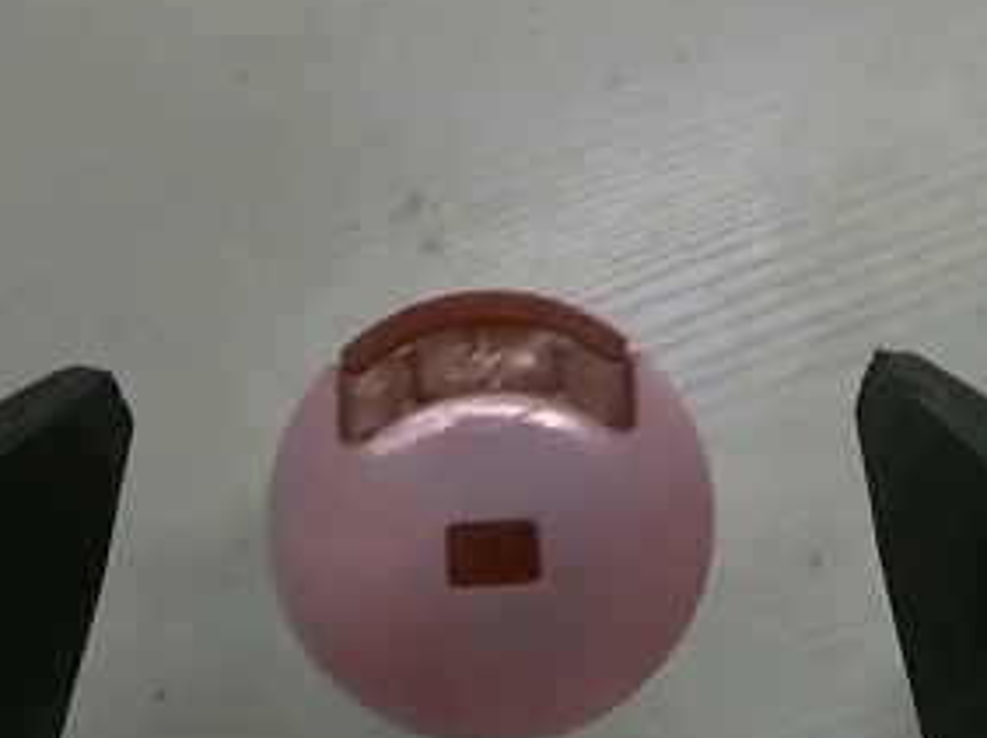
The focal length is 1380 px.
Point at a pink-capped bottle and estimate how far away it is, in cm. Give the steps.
Location: (488, 554)
Opposite edges: (271, 517), (712, 517)
Apparent size = 712 − 271 = 441 px
Physical size ≈ 4.5 cm
Distance = focal length × physical size / apparent size = 1380 × 4.5 / 441 = 14.1 cm
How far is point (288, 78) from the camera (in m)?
0.262
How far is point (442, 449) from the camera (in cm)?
14.2
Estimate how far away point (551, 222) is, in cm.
25.7
